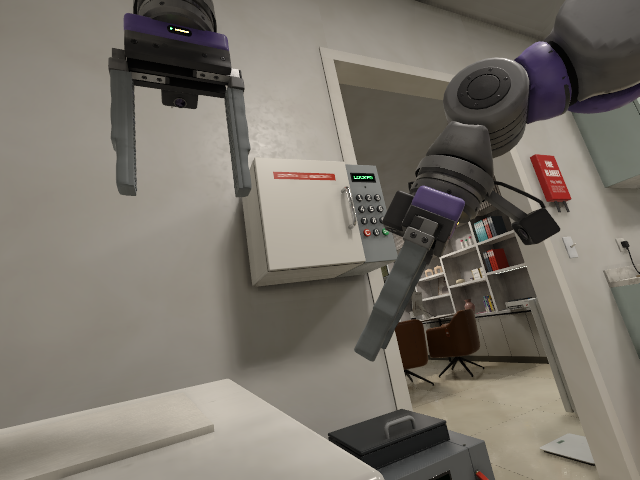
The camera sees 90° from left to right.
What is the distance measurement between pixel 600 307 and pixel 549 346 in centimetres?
81.5

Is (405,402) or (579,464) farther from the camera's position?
(579,464)

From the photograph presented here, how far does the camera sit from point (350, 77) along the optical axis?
1635mm

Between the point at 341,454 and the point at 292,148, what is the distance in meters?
1.201

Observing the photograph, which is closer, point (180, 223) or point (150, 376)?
point (150, 376)

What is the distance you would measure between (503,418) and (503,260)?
2633mm

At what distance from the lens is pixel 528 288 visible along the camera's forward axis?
437.8 centimetres

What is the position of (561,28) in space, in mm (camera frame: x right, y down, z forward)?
(192, -168, 253)

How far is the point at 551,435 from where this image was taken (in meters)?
2.054

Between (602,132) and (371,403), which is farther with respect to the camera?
(602,132)

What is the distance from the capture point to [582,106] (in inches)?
11.27

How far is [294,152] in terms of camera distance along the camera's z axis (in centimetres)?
126.7

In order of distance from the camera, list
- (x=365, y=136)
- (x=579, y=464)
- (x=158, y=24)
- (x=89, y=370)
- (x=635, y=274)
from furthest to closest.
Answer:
(x=365, y=136) → (x=635, y=274) → (x=579, y=464) → (x=89, y=370) → (x=158, y=24)

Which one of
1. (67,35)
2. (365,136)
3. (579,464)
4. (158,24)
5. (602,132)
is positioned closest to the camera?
(158,24)

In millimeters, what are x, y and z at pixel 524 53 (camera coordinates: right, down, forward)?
(174, -159, 272)

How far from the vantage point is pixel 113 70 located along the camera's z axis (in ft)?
0.806

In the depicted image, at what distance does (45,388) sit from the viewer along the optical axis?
0.779m

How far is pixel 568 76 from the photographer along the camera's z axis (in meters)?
0.256

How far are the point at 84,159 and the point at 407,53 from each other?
1.625 meters

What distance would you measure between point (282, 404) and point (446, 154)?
0.920m

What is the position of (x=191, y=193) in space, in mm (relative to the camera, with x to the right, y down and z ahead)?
(-428, -155, 1062)

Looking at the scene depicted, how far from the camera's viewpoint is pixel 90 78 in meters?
1.054

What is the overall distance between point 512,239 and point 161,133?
15.703 ft
